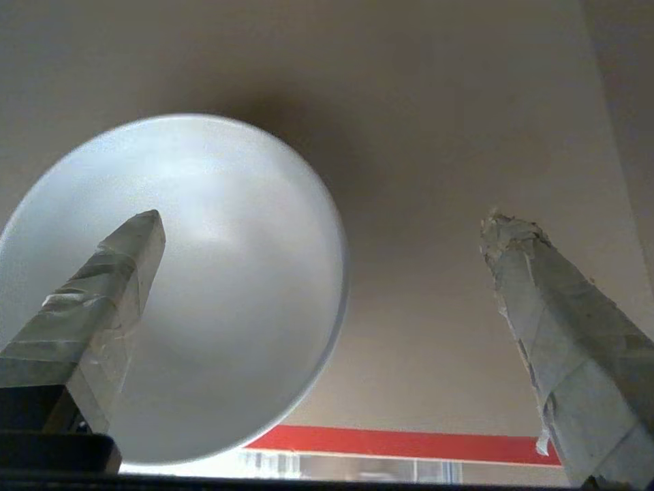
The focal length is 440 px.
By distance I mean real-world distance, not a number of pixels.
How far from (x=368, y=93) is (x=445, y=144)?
0.049m

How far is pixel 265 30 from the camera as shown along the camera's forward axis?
25.2 centimetres

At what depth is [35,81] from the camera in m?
0.234

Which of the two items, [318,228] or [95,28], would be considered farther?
[95,28]

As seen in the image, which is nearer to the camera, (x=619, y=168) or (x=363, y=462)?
(x=363, y=462)

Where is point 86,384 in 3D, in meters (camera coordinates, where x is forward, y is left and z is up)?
(0.075, 0.043, -0.025)

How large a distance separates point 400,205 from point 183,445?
142 mm

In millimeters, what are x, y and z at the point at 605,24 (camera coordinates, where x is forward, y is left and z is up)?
(238, -143, 114)

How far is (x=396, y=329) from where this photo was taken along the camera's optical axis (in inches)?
7.67

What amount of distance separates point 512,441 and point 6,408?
178 millimetres

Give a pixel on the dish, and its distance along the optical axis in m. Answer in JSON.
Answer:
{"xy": [208, 272], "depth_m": 0.185}

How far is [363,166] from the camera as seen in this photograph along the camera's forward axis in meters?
0.222

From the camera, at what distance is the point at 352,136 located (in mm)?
228

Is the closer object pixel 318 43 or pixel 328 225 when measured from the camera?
pixel 328 225

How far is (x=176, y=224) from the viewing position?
0.187 metres

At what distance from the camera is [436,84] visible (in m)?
0.243

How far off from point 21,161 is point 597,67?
0.307 m

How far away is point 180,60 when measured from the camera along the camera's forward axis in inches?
9.53
